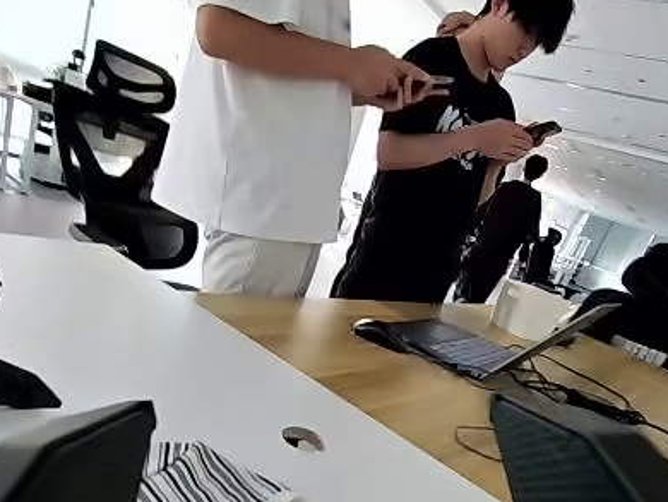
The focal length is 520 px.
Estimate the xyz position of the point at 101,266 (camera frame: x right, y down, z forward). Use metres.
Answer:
(-0.348, 0.025, 0.796)

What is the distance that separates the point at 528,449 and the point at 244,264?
0.893 meters

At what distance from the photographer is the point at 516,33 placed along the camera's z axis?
1264 millimetres

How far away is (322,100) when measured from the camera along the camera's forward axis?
953mm

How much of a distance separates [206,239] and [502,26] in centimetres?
82.6

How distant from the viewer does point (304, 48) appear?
2.967 ft

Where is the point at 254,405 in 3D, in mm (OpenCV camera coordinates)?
(-81, 155, 508)

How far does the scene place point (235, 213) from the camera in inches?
36.50

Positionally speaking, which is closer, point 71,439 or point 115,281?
point 71,439

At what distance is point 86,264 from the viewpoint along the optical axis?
78.6 cm

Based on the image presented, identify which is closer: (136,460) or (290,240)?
(136,460)

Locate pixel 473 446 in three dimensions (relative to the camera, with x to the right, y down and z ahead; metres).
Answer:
(0.161, 0.224, 0.568)

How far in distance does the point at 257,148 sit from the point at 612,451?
2.945 feet

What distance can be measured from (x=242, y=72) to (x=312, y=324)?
422 mm

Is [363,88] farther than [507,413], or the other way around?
[363,88]

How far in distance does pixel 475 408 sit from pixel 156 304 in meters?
0.456

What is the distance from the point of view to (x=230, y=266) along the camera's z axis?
3.133 feet

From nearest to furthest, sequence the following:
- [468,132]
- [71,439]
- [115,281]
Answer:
[71,439], [115,281], [468,132]

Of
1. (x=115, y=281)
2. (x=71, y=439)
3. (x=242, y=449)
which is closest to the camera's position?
(x=71, y=439)

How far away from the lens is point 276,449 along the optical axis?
1.446 ft

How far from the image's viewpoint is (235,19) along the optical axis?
0.874 m

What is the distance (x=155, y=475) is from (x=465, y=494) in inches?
10.85

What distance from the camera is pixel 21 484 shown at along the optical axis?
60mm
